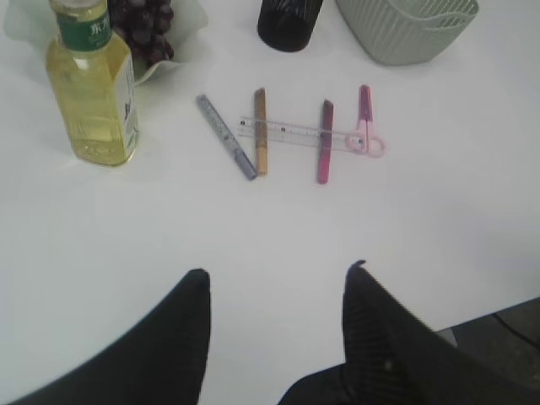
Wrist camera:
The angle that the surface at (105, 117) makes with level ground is 87 deg.
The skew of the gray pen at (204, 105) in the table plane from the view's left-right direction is 57 deg.
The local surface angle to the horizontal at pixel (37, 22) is 41 deg.
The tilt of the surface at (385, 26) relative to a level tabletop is 83 deg.
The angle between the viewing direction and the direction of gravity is 31 deg.
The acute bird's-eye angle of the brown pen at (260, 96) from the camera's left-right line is 89 deg.
